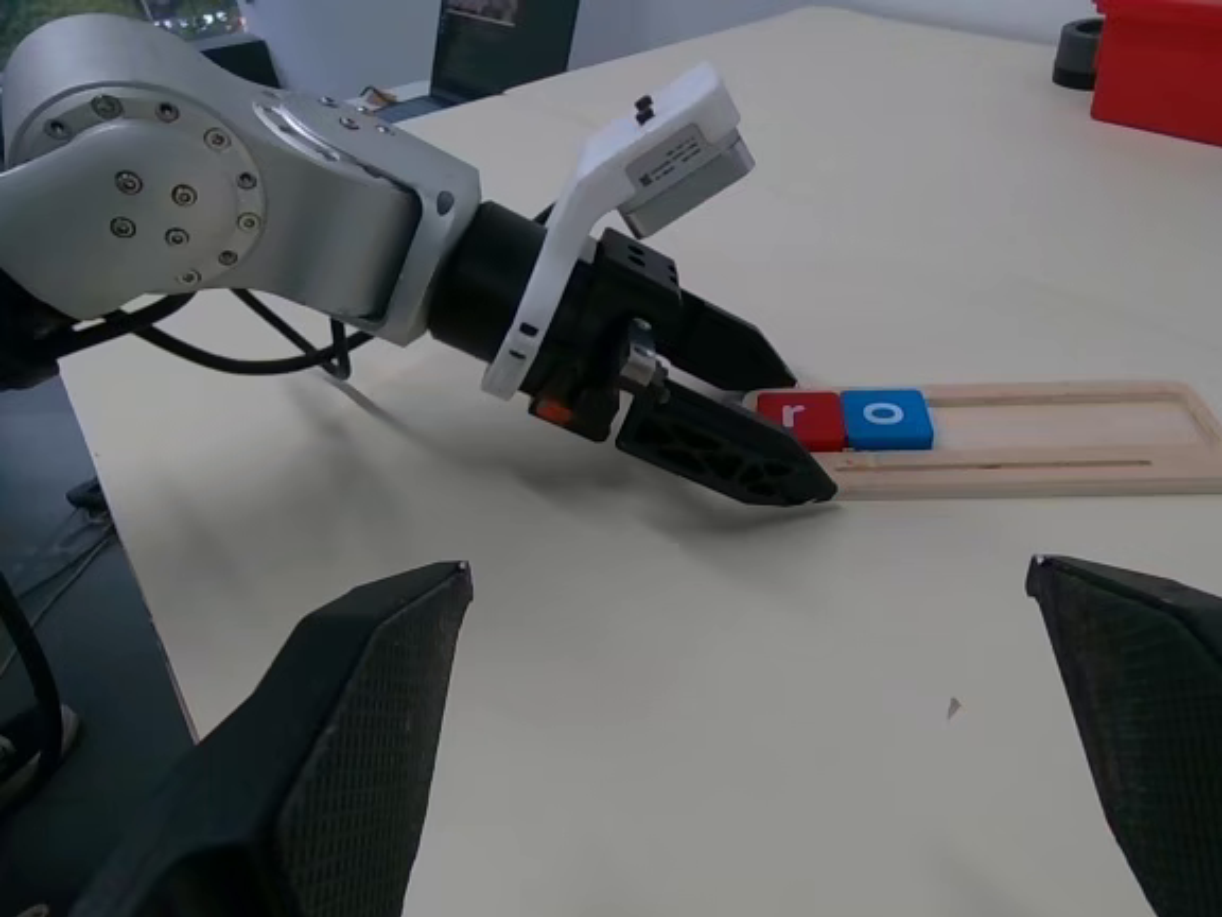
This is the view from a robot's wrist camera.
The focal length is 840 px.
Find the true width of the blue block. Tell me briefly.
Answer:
The blue block is approximately 30 millimeters in width.
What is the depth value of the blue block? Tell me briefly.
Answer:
The distance from the camera to the blue block is 304 millimeters.
